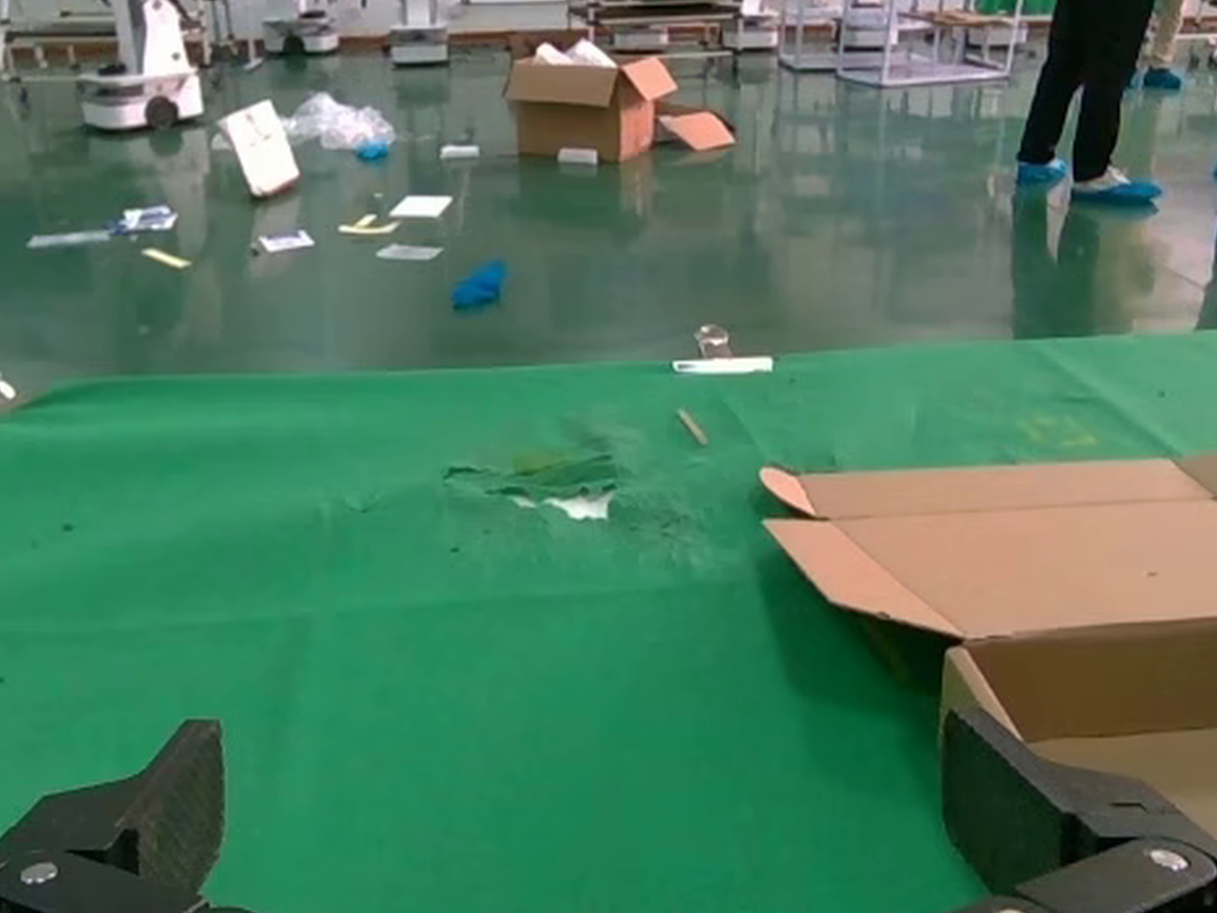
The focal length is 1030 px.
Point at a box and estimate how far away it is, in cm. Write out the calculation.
Pixel: (569, 108)
Edge pixels: (517, 112), (655, 109)
Span in pixels = sqrt((655 - 517)^2 + (112 - 109)^2) = 138 px
True span ≈ 54.8 cm
Depth = focal length * true span / span in pixels = 1030 * 54.8 / 138 = 409.0 cm
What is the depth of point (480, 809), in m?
0.418
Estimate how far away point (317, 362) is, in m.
2.506
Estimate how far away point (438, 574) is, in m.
0.566
